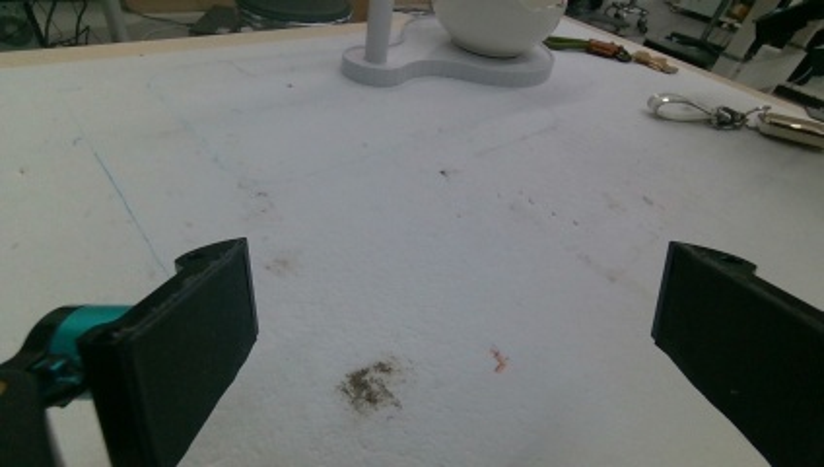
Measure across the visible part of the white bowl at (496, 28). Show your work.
Real span ≈ 10.5 cm
Edges: (446, 29), (554, 29)
Span in the image = 554 - 446 = 108 px
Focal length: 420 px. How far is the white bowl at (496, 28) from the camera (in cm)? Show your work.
Distance = focal length * real span / span in the image = 420 * 10.5 / 108 = 40.8 cm
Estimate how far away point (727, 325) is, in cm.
7.7
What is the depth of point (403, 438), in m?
0.149
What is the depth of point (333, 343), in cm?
17.3
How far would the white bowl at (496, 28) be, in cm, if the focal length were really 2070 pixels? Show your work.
Distance = focal length * real span / span in the image = 2070 * 10.5 / 108 = 201.2 cm
